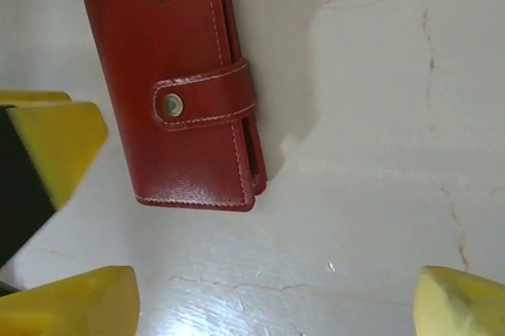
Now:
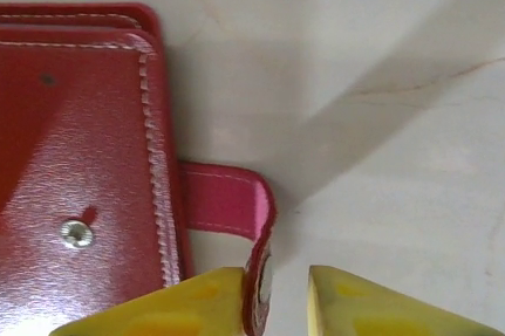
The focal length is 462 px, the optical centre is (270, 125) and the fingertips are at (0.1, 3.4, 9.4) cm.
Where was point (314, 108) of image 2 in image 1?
[302, 16]
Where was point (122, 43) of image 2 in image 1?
out of view
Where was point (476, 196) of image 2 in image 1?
[409, 66]
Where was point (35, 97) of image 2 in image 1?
[154, 17]
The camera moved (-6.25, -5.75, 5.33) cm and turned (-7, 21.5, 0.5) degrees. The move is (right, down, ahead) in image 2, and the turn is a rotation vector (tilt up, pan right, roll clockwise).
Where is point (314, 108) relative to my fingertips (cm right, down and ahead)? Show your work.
In image 1: (302, 16)
Lens distortion: small
With the camera's turn undone = (302, 16) rotated by (7, -21.5, -0.5) degrees = (120, -53)
Parallax in x = 120 − 314 = -194 px
Pixels from centre = 120 − 270 = -150 px
Depth = (focal length × move right − pixels from centre × move ahead) / parallax = (462 × (-6.25) − (-150) × 5.33) / (-194) = (-2887.5 − (-799.5)) / (-194) = -2088 / (-194) = 10.8 cm
Right of the camera = (x − centre x) × depth / focal length = (314 − 270) × 10.8 / 462 = 1.0 cm
Down from the camera = (y − centre y) × depth / focal length = (108 − 125) × 10.8 / 462 = -0.4 cm
From the fingertips = (right, down, depth) − fingertips = (1.0, -0.4, 10.8) − (0.1, 3.4, 9.4) = (0.9, -3.8, 1.4) cm
Is that point where the fingertips would close? no
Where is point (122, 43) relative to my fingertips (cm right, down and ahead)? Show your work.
In image 1: out of view, so can't triangulate
Depth ≈ 9.1 cm
Right of the camera = (x − centre x) × depth / focal length = (122 − 270) × 9.1 / 462 = -2.9 cm
Down from the camera = (y − centre y) × depth / focal length = (43 − 125) × 9.1 / 462 = -1.6 cm
From the fingertips = (right, down, depth) − fingertips = (-2.9, -1.6, 9.1) − (0.1, 3.4, 9.4) = (-3.0, -5.0, -0.3) cm
Is that point where the fingertips would close? no
